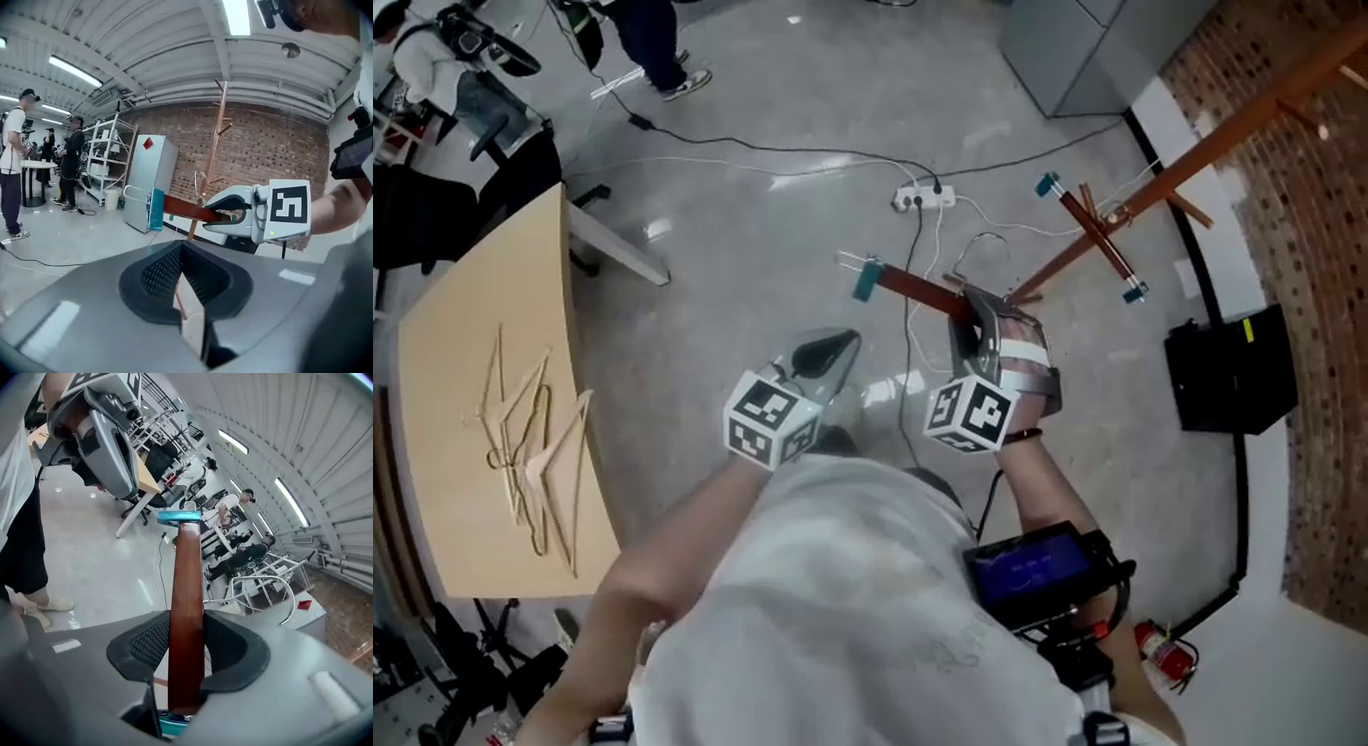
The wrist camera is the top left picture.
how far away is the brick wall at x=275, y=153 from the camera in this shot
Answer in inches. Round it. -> 54 inches
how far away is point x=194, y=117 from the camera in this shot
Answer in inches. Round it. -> 73 inches
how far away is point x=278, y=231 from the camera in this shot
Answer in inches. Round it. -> 5 inches
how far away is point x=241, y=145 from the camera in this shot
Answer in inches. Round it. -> 62 inches
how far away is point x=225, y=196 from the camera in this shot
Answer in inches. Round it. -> 9 inches
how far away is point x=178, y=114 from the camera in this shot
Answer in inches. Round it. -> 78 inches
